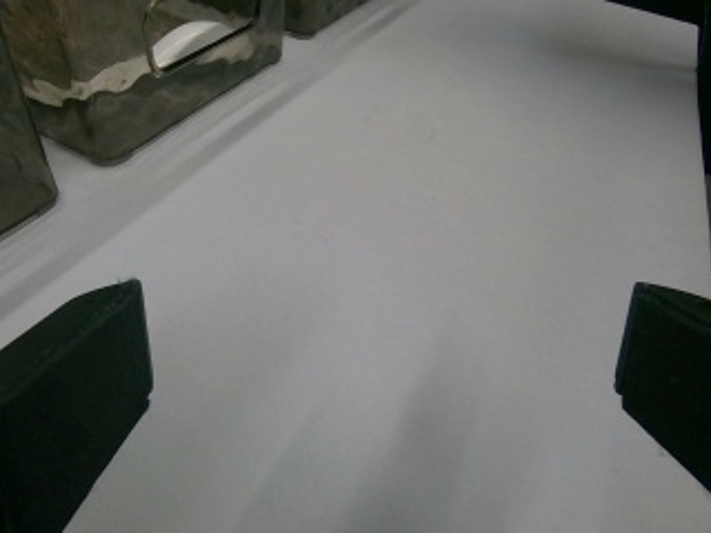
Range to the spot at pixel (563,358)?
181 millimeters
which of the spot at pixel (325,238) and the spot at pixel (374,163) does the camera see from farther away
The spot at pixel (374,163)
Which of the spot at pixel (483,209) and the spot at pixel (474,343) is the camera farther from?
The spot at pixel (483,209)
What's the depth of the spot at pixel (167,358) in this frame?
158 millimeters
